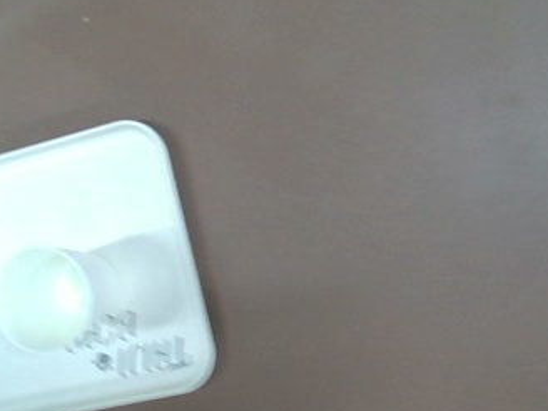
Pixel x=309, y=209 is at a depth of 50.0 cm.
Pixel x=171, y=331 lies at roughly 51.0 cm from the camera.
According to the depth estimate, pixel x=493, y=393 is 47.6 cm from the camera.
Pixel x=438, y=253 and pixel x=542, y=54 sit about 15.8 cm from each other.
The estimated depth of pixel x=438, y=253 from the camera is 48.5 cm.
